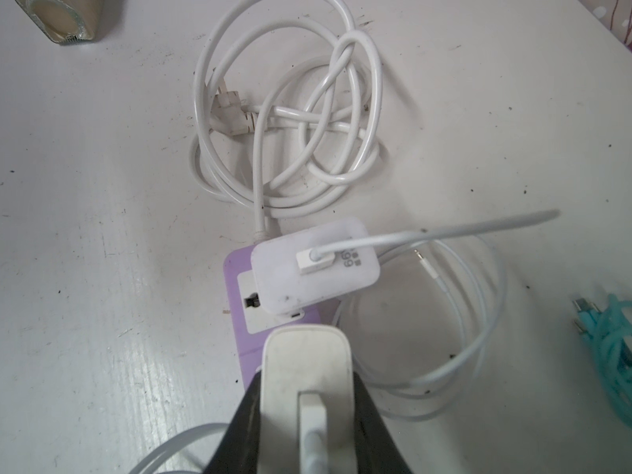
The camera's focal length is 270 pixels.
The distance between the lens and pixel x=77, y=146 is 21.6 centimeters.
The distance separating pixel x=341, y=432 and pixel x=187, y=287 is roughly 14.9 centimeters.
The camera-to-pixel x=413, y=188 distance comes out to 21.3 centimeters.
